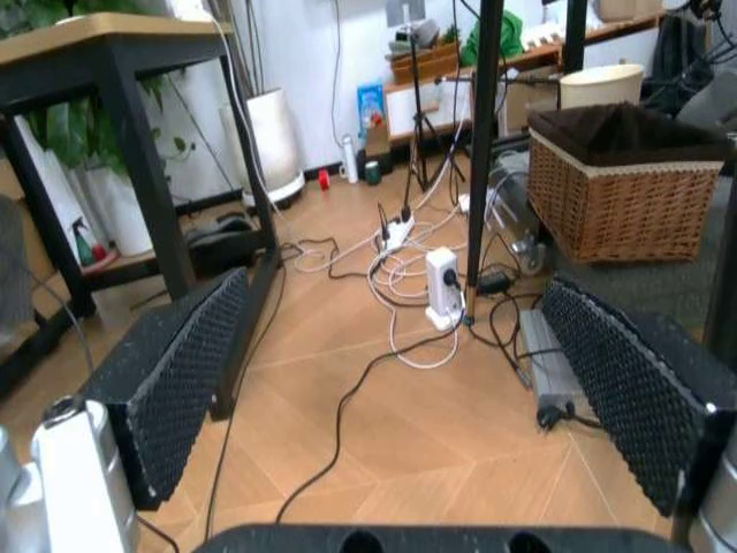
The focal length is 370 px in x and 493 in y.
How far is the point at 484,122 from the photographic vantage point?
83.8cm

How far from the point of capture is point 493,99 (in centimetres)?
82.0

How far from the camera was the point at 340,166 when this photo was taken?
255.5 cm

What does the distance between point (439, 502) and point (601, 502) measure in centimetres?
27.9

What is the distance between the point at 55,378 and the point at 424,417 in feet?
4.357

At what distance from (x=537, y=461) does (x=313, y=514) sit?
0.447 m

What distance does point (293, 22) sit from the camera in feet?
7.537

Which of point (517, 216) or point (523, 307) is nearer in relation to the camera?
point (523, 307)

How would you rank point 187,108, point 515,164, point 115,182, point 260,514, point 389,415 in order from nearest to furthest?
point 260,514, point 389,415, point 515,164, point 115,182, point 187,108

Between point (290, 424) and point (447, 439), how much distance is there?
0.385 metres

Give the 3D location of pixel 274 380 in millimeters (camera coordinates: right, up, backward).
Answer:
(-270, -231, -1069)

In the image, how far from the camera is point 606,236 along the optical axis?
0.890 meters

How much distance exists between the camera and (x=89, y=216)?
7.015 ft

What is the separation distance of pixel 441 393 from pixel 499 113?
1602 mm

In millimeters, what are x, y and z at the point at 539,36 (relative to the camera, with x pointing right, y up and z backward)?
(986, 1025, -2159)

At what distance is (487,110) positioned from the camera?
2.709ft

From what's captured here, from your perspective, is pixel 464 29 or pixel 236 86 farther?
pixel 464 29

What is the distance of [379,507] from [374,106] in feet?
6.213

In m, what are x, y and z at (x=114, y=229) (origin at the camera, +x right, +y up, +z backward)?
(-1.485, 0.188, -2.158)

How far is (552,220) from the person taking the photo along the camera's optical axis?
1.042 metres

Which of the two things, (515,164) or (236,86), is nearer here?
(236,86)

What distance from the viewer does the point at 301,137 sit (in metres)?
2.489

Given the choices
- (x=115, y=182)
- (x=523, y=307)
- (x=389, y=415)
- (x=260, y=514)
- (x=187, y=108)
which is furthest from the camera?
(x=187, y=108)
